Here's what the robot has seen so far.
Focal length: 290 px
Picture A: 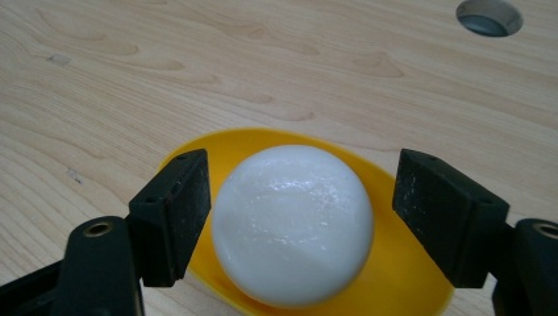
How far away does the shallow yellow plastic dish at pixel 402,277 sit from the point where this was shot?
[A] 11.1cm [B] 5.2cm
[A] 11.1cm
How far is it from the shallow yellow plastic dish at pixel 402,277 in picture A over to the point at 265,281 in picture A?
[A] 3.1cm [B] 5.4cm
[B] 5.4cm
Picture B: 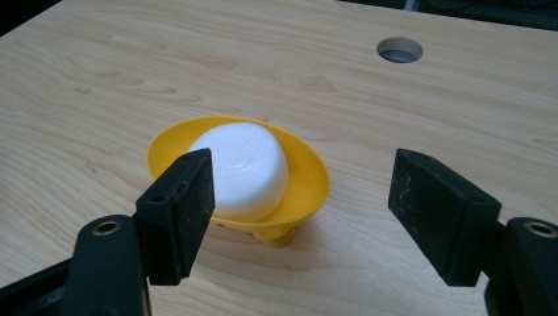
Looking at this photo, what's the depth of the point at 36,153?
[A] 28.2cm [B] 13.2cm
[A] 28.2cm
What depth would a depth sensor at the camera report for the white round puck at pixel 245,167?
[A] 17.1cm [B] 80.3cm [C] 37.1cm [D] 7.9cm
[A] 17.1cm
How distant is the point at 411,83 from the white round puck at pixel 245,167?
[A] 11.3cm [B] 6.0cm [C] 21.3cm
[C] 21.3cm
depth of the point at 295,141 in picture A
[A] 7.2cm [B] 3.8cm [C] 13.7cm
[C] 13.7cm
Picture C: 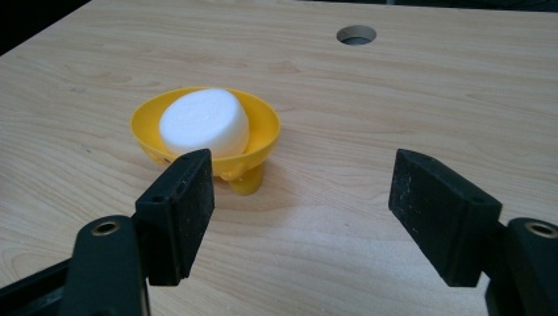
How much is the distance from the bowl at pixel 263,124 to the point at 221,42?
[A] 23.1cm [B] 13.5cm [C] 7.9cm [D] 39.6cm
[A] 23.1cm
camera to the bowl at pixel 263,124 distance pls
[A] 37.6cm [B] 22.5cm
[B] 22.5cm
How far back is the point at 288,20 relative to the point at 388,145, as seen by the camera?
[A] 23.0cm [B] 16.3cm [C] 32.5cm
[B] 16.3cm
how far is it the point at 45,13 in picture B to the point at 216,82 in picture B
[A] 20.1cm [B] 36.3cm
[B] 36.3cm
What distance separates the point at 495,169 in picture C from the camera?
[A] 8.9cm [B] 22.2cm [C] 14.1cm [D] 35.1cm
[B] 22.2cm
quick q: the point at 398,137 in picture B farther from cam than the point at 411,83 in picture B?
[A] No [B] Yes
[A] No
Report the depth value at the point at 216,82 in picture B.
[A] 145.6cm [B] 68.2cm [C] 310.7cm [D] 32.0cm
[D] 32.0cm
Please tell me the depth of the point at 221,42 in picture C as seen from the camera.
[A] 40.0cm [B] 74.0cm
[A] 40.0cm
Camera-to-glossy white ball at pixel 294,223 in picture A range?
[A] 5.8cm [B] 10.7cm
[B] 10.7cm
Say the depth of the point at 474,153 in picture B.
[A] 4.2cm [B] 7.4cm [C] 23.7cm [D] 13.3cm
[C] 23.7cm
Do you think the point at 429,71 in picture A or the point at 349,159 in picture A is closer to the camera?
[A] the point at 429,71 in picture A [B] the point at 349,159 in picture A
[B] the point at 349,159 in picture A
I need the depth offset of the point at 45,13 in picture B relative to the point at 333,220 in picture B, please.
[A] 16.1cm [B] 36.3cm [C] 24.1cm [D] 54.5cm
[C] 24.1cm
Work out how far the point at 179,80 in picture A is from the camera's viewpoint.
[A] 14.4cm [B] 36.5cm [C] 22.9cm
[C] 22.9cm
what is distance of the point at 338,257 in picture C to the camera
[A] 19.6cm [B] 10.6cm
[A] 19.6cm
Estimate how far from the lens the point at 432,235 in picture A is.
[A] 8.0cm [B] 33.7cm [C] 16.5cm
[A] 8.0cm
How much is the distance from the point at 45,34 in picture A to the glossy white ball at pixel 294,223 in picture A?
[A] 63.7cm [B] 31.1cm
[B] 31.1cm
